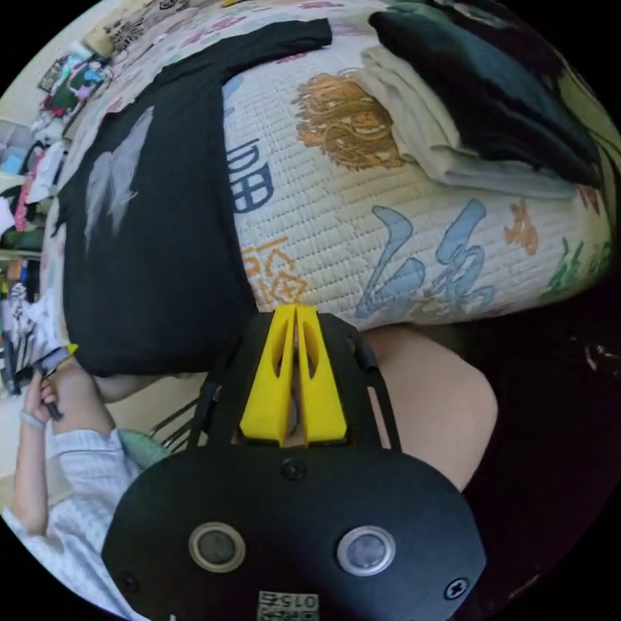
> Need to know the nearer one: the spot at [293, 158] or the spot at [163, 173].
Going with the spot at [293, 158].
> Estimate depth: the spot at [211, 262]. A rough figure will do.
It's 163 millimetres away.
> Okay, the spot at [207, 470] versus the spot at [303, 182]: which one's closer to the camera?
The nearer one is the spot at [207, 470].
